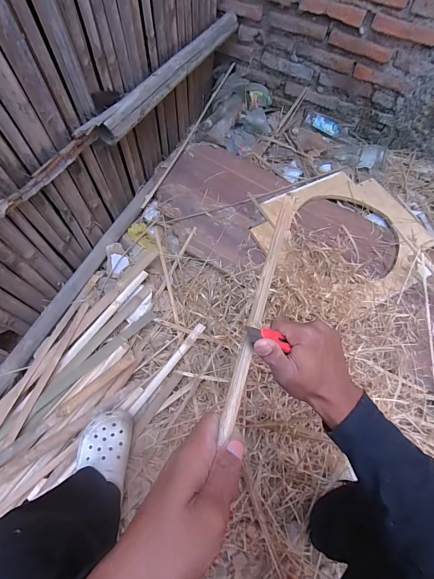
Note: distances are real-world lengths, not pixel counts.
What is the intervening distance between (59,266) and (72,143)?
30.5cm

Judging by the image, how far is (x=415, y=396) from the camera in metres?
0.710

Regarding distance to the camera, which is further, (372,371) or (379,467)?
(372,371)

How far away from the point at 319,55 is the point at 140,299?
1.042 meters

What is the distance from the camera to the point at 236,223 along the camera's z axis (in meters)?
0.935

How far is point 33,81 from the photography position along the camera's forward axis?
0.555 metres

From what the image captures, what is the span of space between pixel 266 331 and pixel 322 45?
1162 millimetres

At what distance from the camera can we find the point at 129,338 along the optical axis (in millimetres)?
776

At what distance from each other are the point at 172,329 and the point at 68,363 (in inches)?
10.34

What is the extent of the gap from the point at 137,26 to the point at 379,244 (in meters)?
0.864

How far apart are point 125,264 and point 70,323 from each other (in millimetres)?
233

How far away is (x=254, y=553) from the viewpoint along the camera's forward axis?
2.063 feet

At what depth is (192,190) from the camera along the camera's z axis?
0.986 m

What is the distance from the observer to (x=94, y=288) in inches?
32.55

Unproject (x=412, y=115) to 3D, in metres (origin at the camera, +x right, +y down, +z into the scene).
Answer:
(0.681, -0.605, 1.040)

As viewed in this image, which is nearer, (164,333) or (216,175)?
(164,333)

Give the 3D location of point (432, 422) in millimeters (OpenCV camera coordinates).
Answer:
(508, 312, 703)

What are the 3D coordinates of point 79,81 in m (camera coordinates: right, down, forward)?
(-0.295, -0.446, 0.639)

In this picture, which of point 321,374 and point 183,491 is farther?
point 321,374

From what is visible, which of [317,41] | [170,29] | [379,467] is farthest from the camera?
[317,41]

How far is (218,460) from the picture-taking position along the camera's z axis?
226mm

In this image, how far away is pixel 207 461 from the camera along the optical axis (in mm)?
224

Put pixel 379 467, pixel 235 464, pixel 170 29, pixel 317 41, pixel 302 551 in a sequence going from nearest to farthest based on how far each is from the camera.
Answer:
pixel 235 464 < pixel 379 467 < pixel 302 551 < pixel 170 29 < pixel 317 41
